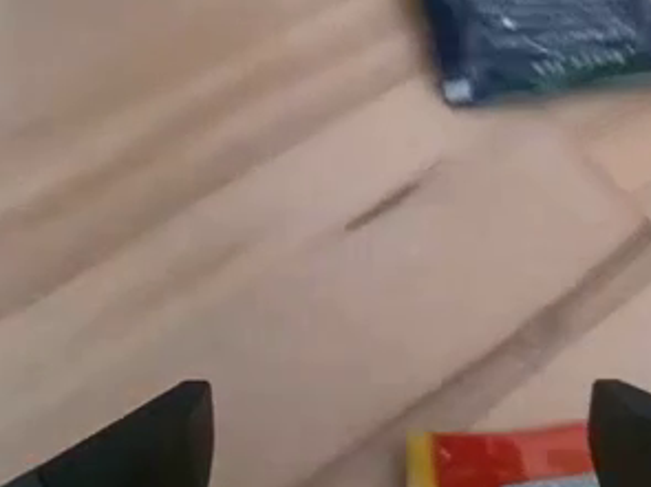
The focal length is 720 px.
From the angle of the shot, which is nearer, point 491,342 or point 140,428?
point 140,428

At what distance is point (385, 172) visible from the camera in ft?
0.513

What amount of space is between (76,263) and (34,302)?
0.42 inches

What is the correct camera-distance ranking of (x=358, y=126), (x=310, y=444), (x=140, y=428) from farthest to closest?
(x=358, y=126)
(x=310, y=444)
(x=140, y=428)

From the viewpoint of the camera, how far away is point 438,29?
168 mm

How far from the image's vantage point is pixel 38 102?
0.492ft

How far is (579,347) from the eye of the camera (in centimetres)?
14.7

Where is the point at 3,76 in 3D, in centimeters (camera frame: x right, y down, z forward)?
(-6.7, -3.4, 15.1)

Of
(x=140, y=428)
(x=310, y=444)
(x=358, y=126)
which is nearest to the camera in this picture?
(x=140, y=428)

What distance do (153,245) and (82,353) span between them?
0.025 meters

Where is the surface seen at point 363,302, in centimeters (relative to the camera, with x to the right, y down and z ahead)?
(0.8, 1.2, 14.3)

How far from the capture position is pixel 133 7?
16.3 centimetres

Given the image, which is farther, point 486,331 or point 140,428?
point 486,331

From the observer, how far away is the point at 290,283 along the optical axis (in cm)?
14.3

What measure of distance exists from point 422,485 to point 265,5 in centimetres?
11.2

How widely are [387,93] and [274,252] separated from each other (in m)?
0.048

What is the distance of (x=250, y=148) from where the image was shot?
6.04 inches

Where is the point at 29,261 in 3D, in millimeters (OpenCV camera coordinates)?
(-56, 4, 136)

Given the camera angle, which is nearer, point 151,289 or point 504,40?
point 151,289

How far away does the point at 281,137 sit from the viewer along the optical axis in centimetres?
15.6

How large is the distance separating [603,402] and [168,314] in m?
0.079

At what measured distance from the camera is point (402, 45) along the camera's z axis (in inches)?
6.72

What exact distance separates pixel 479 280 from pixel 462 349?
1.6 centimetres
